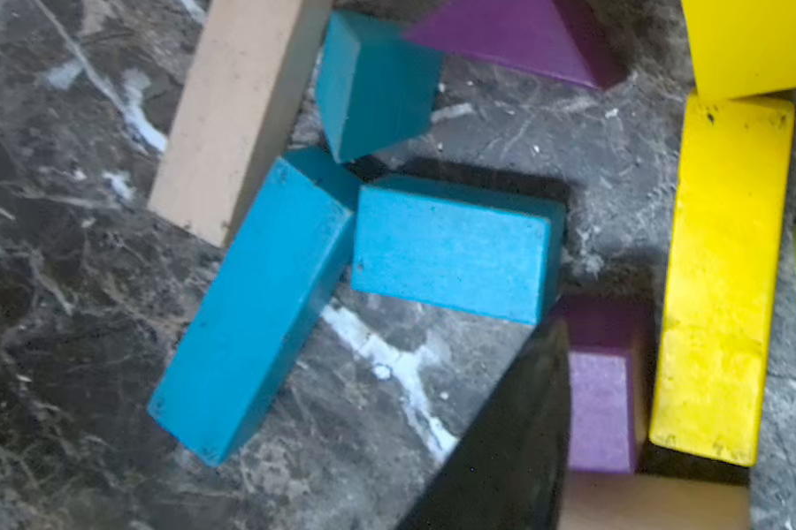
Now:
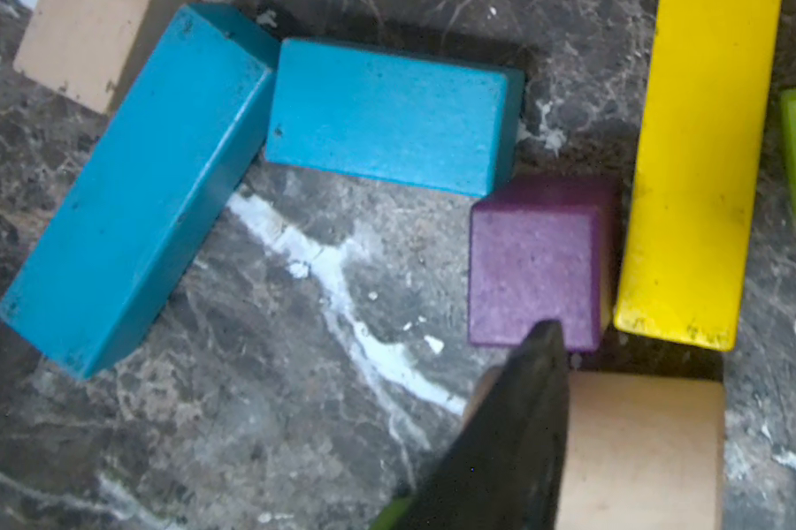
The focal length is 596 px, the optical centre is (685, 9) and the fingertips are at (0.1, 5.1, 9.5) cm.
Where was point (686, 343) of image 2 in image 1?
[713, 458]
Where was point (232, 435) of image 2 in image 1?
[334, 508]
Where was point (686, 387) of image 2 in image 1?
[714, 492]
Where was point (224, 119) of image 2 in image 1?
[316, 254]
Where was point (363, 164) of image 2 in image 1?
[432, 294]
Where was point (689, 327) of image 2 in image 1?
[715, 444]
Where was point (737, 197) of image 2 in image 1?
[754, 329]
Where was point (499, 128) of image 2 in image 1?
[545, 264]
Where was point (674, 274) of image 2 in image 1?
[700, 396]
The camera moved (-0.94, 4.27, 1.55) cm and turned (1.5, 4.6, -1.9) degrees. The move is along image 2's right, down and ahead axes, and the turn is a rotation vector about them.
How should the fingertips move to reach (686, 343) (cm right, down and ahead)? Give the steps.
In image 1: (713, 458)
Lens distortion: small, but non-square pixels can throw off triangulation
Estimated depth ≈ 15.7 cm
Right of the camera ≈ 0.0 cm
Down from the camera ≈ 8.2 cm
Offset = (right, down, depth) − fingertips = (0.0, 8.2, 15.7) − (0.1, 5.1, 9.5) = (-0.1, 3.1, 6.2) cm
Would closing now pinch that exact spot? no
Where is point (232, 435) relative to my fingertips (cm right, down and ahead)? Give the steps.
In image 1: (334, 508)
Lens distortion: small, but non-square pixels can throw off triangulation
Estimated depth ≈ 16.3 cm
Right of the camera ≈ -12.5 cm
Down from the camera ≈ 10.9 cm
Offset = (right, down, depth) − fingertips = (-12.5, 10.9, 16.3) − (0.1, 5.1, 9.5) = (-12.6, 5.8, 6.8) cm
Would closing now pinch that exact spot? no
